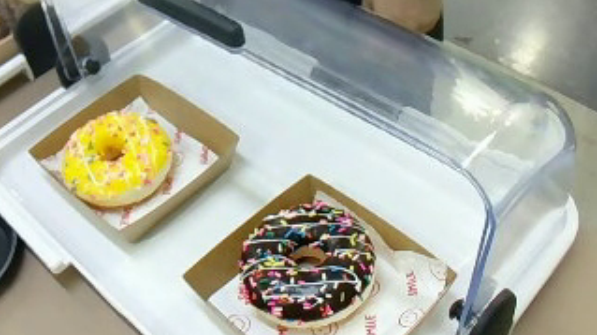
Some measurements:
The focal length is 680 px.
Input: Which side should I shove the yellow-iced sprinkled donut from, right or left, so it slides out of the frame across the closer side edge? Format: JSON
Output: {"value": "right"}
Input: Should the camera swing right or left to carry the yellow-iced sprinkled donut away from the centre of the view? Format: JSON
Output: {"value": "right"}
